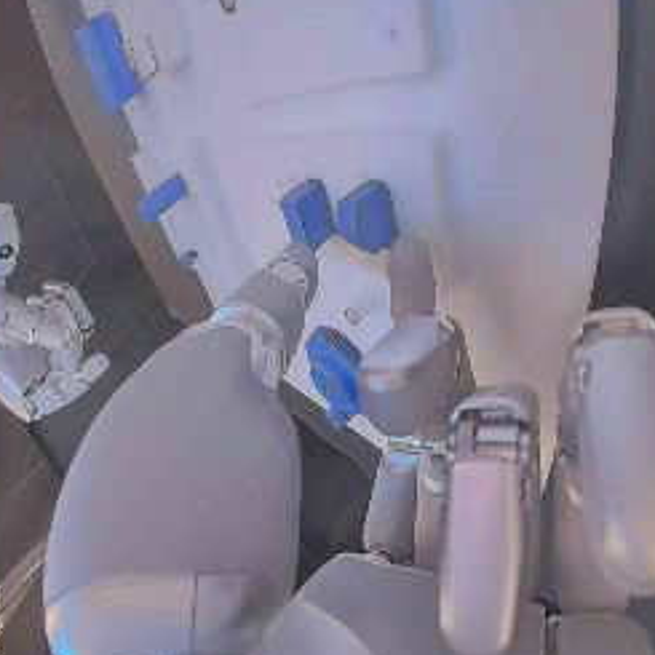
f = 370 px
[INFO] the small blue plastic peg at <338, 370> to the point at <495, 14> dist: 183 mm
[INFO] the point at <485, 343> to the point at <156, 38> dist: 210 mm
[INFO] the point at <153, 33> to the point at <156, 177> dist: 145 mm
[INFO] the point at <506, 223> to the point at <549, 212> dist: 15 mm
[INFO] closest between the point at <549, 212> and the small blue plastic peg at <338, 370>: the point at <549, 212>
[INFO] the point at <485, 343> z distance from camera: 142 mm
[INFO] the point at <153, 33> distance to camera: 166 mm
